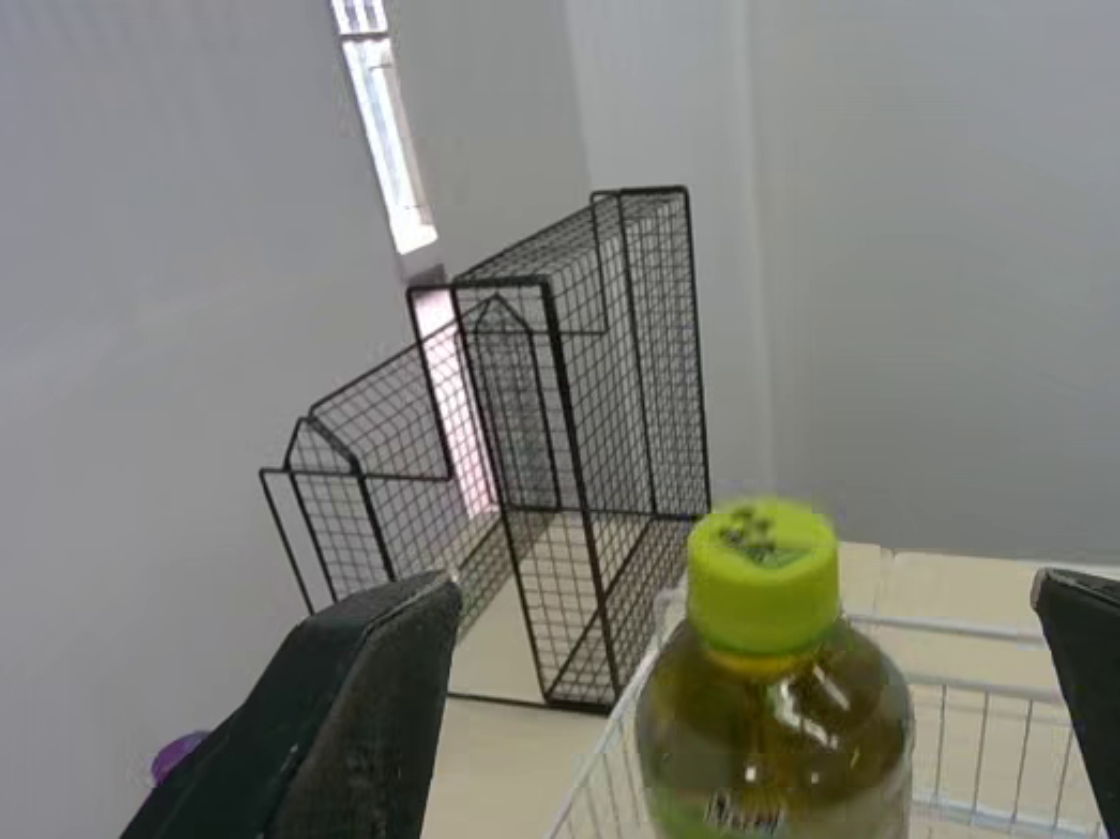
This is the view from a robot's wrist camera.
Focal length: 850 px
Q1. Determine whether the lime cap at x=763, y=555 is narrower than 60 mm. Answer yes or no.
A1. yes

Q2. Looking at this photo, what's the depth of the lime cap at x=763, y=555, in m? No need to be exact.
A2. ~0.16 m

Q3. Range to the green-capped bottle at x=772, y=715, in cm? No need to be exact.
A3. ~16 cm

